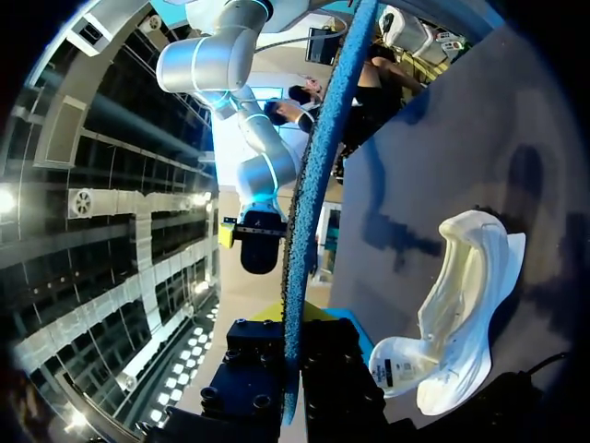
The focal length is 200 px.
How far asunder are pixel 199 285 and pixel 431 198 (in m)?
8.21

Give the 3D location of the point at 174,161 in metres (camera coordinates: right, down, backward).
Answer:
(-3.919, -2.140, -5.340)

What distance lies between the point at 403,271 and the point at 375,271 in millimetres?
143

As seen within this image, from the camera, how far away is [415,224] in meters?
0.36

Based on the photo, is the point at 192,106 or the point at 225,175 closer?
the point at 225,175

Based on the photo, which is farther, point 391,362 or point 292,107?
point 292,107

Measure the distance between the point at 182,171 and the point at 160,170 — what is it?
3.436 ft

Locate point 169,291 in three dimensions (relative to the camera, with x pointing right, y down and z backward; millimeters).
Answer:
(-4130, 2172, -5285)

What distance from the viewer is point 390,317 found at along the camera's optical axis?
39.1 cm

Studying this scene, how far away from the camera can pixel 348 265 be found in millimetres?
771

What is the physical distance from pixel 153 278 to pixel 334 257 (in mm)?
5475

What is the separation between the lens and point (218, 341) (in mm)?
2078

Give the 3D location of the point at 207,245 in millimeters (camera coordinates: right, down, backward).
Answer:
(-3490, 783, -7425)

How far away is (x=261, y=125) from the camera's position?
502 mm

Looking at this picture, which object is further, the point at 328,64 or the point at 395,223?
the point at 328,64

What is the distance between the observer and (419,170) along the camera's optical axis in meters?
0.34

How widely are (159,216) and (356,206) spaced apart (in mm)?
6029

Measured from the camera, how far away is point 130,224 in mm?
3795

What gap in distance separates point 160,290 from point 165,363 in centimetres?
241.3

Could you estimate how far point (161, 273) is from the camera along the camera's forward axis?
4.98 meters

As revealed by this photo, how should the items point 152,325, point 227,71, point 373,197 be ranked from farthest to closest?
point 152,325 → point 373,197 → point 227,71

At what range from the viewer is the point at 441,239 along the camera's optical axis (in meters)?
0.27

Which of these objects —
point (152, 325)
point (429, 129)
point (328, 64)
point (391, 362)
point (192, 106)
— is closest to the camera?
point (391, 362)
